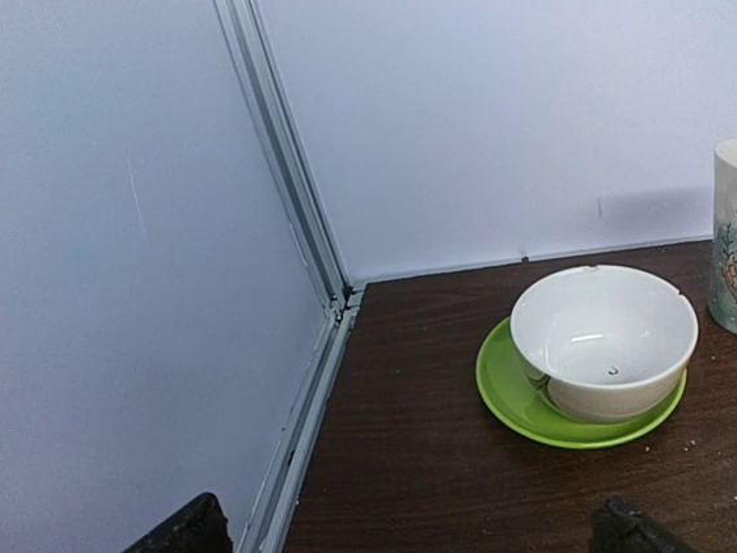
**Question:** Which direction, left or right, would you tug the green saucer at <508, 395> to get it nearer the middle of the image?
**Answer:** left

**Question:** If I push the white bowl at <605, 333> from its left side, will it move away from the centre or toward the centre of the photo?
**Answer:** away from the centre

